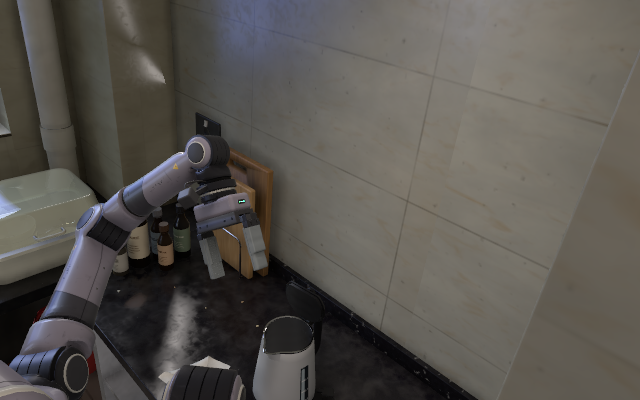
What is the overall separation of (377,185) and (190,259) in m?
0.776

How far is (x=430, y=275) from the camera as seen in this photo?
115.7cm

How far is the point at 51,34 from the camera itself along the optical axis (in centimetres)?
161.3

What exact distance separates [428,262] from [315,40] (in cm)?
62.7

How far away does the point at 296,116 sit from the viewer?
133.0 centimetres

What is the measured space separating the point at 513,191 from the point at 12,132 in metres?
1.742

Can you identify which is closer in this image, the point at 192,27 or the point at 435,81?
the point at 435,81

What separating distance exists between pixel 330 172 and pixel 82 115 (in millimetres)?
1134

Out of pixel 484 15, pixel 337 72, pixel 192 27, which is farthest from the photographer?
pixel 192 27

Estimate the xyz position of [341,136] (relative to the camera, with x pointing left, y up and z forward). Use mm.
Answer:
(-56, 167, 1232)

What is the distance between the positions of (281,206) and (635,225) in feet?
4.111

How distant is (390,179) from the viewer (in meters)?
1.159

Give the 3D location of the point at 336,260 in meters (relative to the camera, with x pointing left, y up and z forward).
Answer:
(-0.049, -0.179, 1.388)

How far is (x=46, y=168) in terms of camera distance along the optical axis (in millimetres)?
1882

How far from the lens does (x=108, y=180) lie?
1.848 m

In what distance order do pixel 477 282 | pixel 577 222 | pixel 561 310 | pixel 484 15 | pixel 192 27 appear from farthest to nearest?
pixel 192 27 → pixel 477 282 → pixel 484 15 → pixel 561 310 → pixel 577 222

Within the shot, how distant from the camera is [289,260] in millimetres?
1554

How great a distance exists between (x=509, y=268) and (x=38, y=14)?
1.638 meters

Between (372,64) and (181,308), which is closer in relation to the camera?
(372,64)

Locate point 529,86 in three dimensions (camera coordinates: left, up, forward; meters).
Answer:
(-0.387, 0.210, 0.867)

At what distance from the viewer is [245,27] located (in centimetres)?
137.4

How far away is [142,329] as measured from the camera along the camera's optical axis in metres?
1.325

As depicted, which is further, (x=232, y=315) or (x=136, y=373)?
(x=232, y=315)
